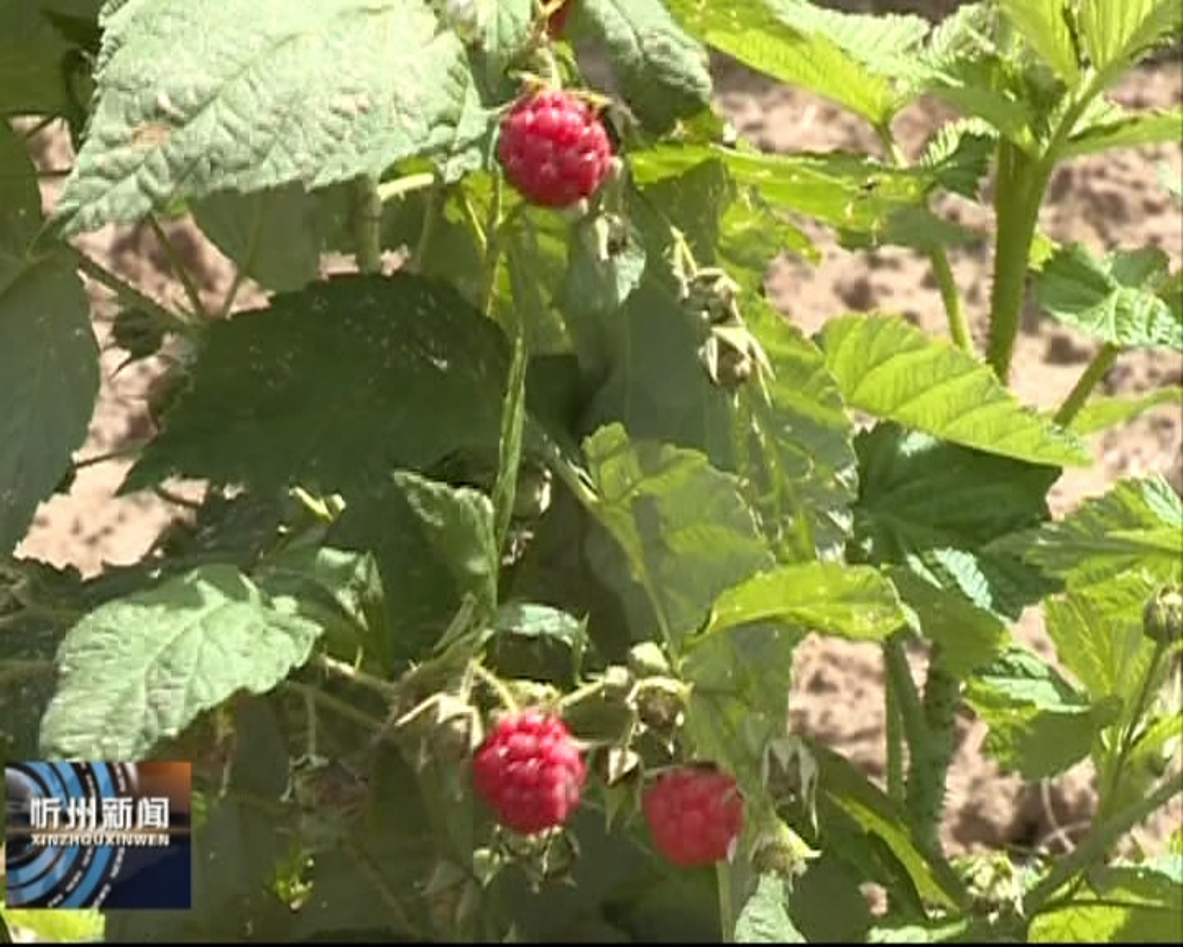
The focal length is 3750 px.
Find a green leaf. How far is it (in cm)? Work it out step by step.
Pixel: (331, 383)
Opposite edges: (130, 472), (505, 351)
Apparent size = sqrt((505 - 130)^2 + (472 - 351)^2) = 394 px
Real size: about 7.2 cm
Distance from the camera = focal length * real size / apparent size = 3750 * 7.2 / 394 = 68.5 cm
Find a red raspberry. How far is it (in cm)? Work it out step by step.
Pixel: (529, 771)
Opposite edges: (524, 712), (534, 831)
Apparent size = sqrt((534 - 524)^2 + (831 - 712)^2) = 119 px
Real size: about 1.9 cm
Distance from the camera = focal length * real size / apparent size = 3750 * 1.9 / 119 = 59.9 cm
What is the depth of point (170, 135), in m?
0.609
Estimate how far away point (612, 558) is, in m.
0.680
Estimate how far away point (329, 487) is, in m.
0.670
